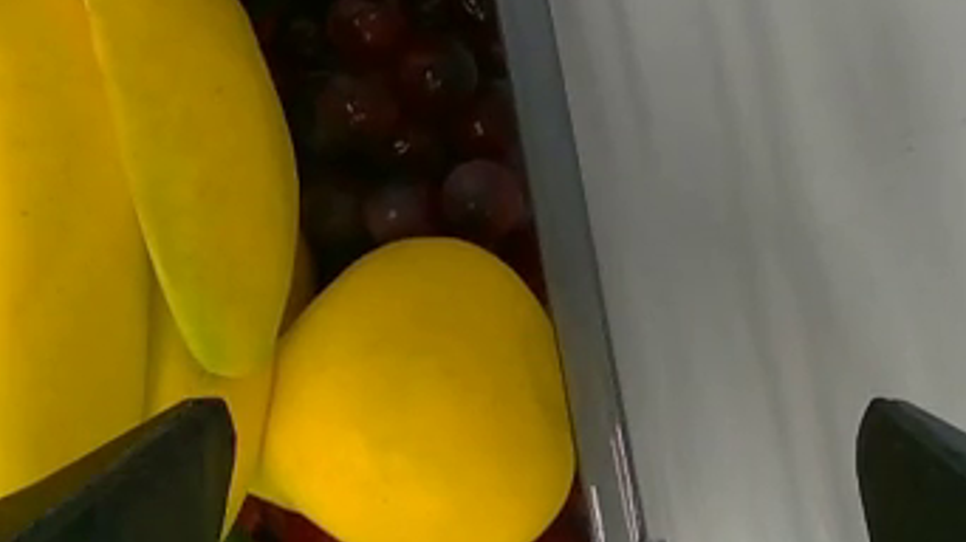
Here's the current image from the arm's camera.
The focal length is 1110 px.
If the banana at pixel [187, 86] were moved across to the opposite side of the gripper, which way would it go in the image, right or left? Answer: right
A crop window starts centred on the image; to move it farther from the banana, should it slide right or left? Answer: right
